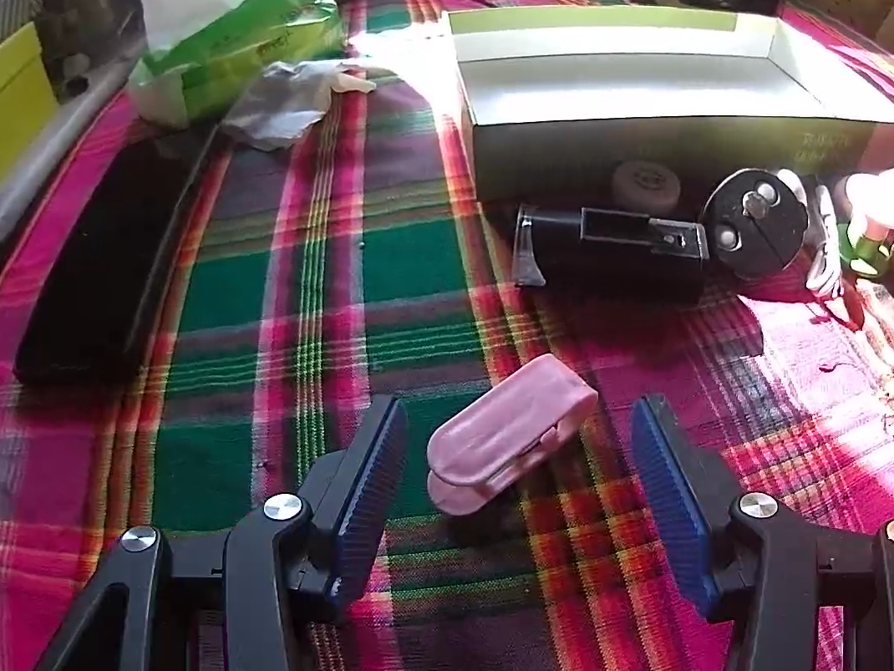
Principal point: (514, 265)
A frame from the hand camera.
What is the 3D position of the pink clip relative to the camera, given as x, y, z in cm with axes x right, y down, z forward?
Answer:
[-0.2, 3.8, 12.0]
